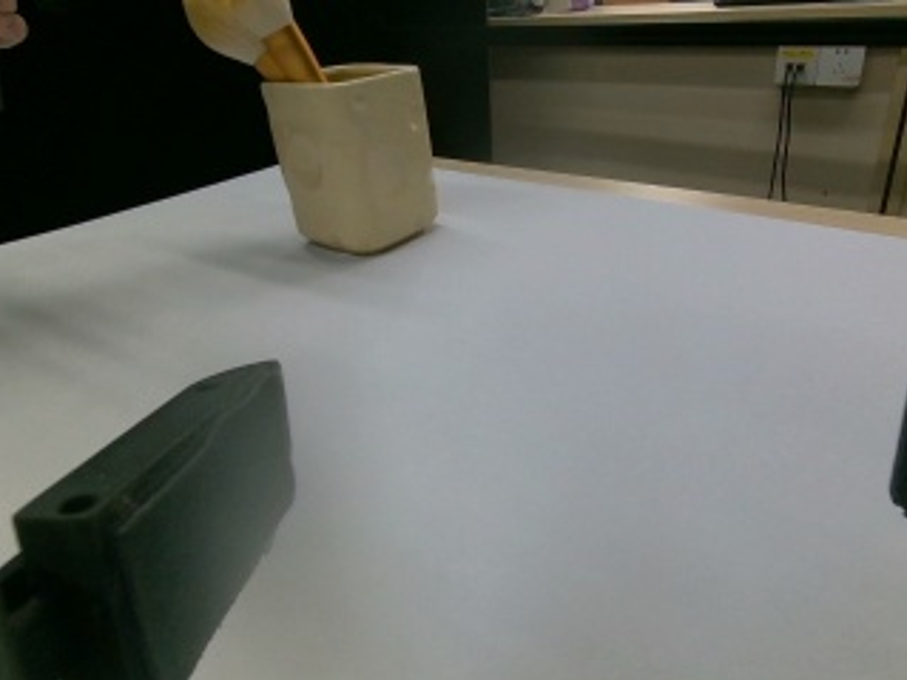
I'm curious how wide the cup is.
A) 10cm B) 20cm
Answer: A) 10cm
